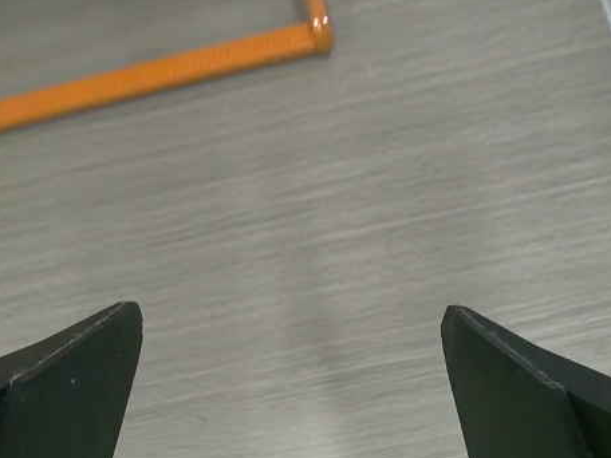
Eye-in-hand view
what is distance of pixel (596, 355) to the camera
(Unit: inches)
=> approx. 12.8 inches
From pixel (60, 319), how far is pixel (67, 107)? (Unit: inches)
=> approx. 6.2 inches
Estimate the distance between the camera and pixel (67, 107). (Unit: inches)
=> approx. 15.4 inches
